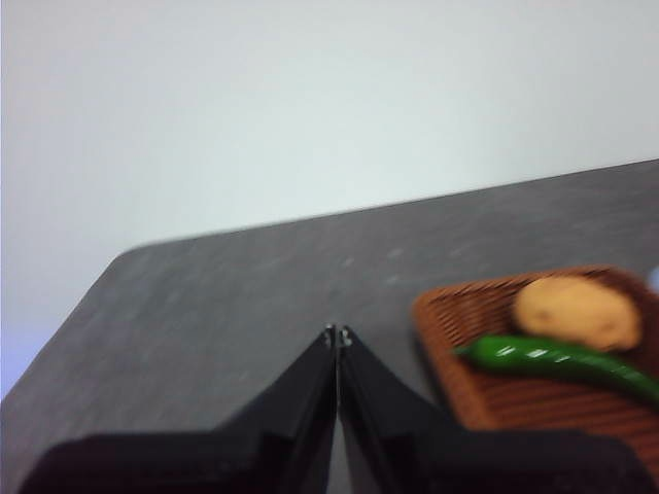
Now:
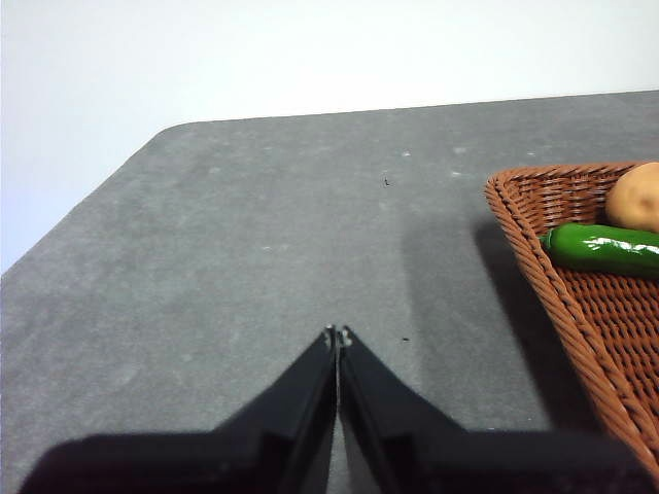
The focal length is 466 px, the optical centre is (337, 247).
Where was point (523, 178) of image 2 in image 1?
[444, 297]
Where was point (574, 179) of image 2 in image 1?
[485, 293]
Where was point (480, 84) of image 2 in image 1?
[406, 187]
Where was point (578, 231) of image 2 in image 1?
[491, 342]
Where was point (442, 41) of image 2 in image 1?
[368, 155]
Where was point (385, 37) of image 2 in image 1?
[318, 156]
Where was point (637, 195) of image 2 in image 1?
[536, 309]
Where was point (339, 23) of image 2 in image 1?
[276, 148]
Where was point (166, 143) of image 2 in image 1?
[123, 269]
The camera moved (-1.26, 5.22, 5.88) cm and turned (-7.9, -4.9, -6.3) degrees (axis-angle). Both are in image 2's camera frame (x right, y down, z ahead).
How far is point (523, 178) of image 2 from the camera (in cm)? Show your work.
In image 1: (444, 297)
Lens distortion: small
Corrected for the turn = (444, 297) rotated by (7.9, 4.9, 6.3) degrees = (483, 247)
Disparity in y = 247 - 178 = 69 px
Pixels from centre = 247 - 247 = 0 px
Depth = (focal length × move down - pixels from centre × move ahead) / disparity = (466 × 5.22 - 0 × 5.88) / 69 = (2432.52 - 0) / 69 = 2432.52 / 69 = 35.3 cm
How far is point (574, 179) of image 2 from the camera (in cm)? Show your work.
In image 1: (485, 293)
Lens distortion: small
Corrected for the turn = (485, 293) rotated by (7.9, 4.9, 6.3) degrees = (526, 248)
Disparity in y = 248 - 179 = 69 px
Pixels from centre = 248 - 247 = 1 px
Depth = (focal length × move down - pixels from centre × move ahead) / disparity = (466 × 5.22 - 1 × 5.88) / 69 = (2432.52 - 5.88) / 69 = 2426.64 / 69 = 35.2 cm
